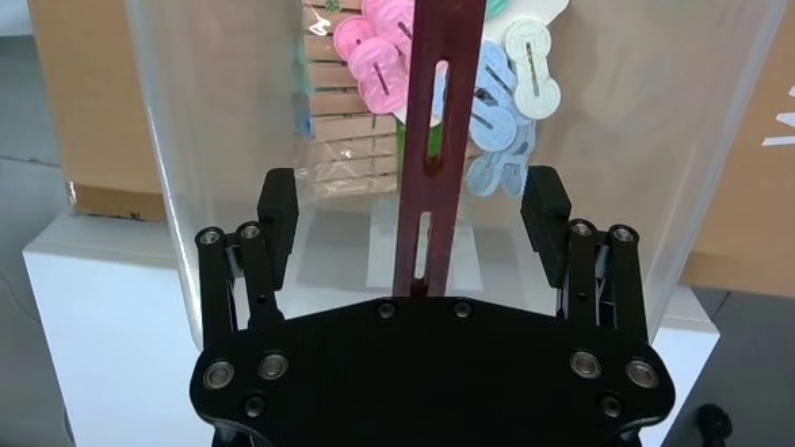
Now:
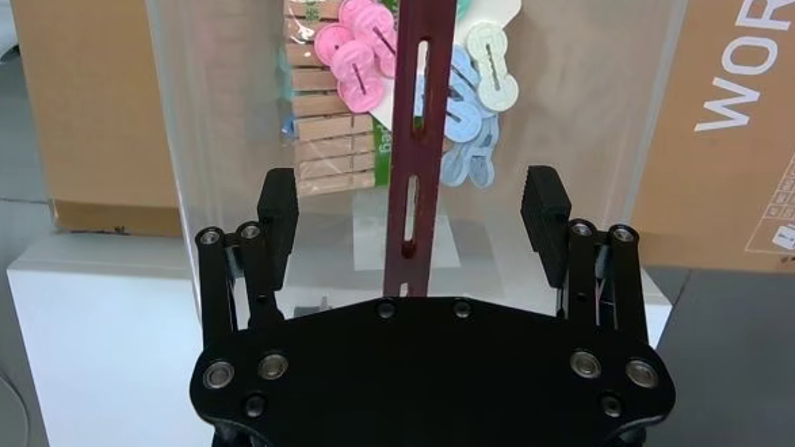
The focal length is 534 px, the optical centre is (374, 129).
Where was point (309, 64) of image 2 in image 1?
[329, 58]
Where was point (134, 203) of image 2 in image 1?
[148, 192]
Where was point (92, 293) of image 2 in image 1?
[104, 280]
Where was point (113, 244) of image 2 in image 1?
[126, 231]
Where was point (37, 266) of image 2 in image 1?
[52, 249]
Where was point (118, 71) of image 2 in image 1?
[130, 56]
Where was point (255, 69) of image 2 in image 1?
[271, 60]
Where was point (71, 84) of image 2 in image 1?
[82, 68]
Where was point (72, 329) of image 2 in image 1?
[86, 313]
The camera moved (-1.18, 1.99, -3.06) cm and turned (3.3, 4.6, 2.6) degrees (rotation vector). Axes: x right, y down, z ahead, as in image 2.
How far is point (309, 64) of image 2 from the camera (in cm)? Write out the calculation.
Match in image 1: (329, 58)
Lens distortion: small
Corrected for the turn = (329, 58) rotated by (-3.3, -4.6, -2.6) degrees = (283, 92)
Disparity in y = 92 - 64 = 28 px
Pixels from centre = 92 - 129 = -37 px
Depth = (focal length · move down - pixels from centre · move ahead) / disparity = (534 · 1.99 - (-37) · (-3.06)) / 28 = (1062.66 - 113.22) / 28 = 949.44 / 28 = 33.9 cm
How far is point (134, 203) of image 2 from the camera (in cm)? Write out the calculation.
Match in image 1: (148, 192)
Lens distortion: small
Corrected for the turn = (148, 192) rotated by (-3.3, -4.6, -2.6) degrees = (97, 238)
Disparity in x = 97 - 134 = -37 px
Pixels from centre = 97 - 374 = -277 px
Depth = (focal length · move right - pixels from centre · move ahead) / disparity = (534 · (-1.18) - (-277) · (-3.06)) / (-37) = (-630.12 - 847.62) / (-37) = -1477.74 / (-37) = 39.9 cm
